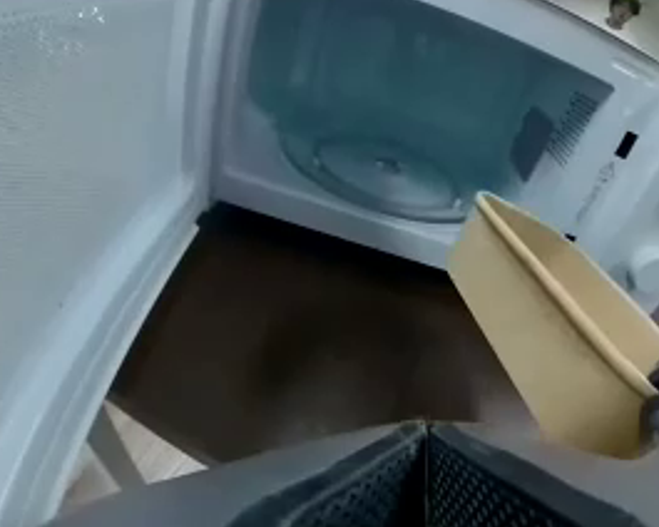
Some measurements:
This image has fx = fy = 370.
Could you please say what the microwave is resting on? The microwave is on a dark brown surface.
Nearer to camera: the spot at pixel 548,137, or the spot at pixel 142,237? The spot at pixel 142,237
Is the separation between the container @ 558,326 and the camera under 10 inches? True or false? True
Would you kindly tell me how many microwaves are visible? One microwave.
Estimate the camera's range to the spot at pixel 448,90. 18.0 inches
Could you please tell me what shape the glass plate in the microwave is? The glass plate is round.
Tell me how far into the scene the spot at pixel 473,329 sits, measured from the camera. 12.0 inches
